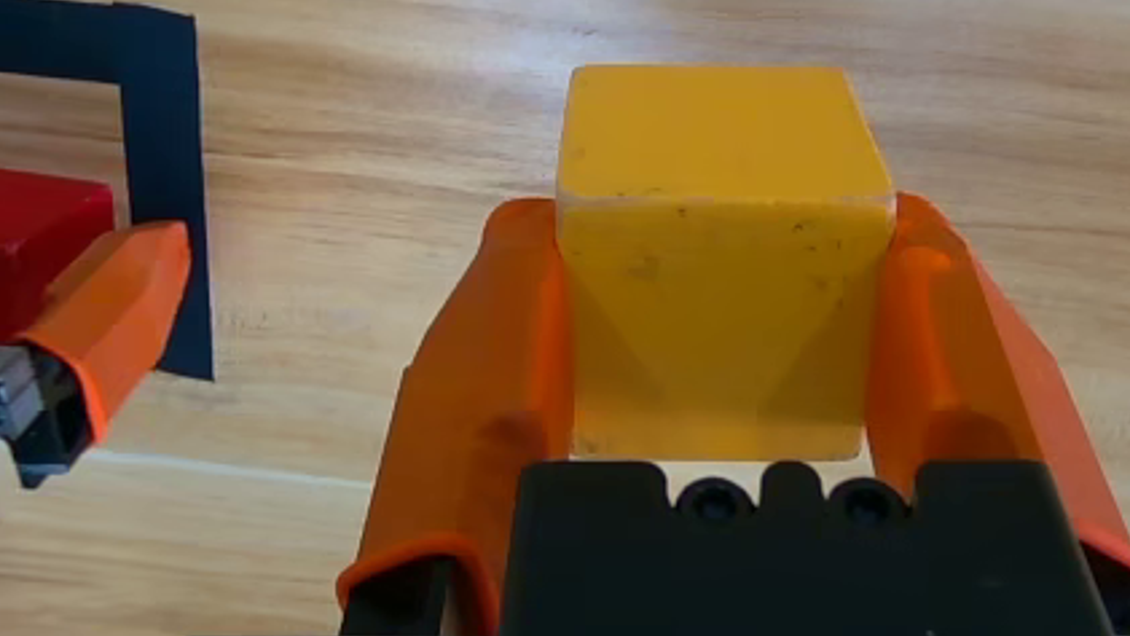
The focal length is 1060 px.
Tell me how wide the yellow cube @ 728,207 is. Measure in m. roughly 0.037 m
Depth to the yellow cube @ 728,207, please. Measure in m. roughly 0.123 m
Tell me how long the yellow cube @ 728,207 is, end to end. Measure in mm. roughly 53 mm
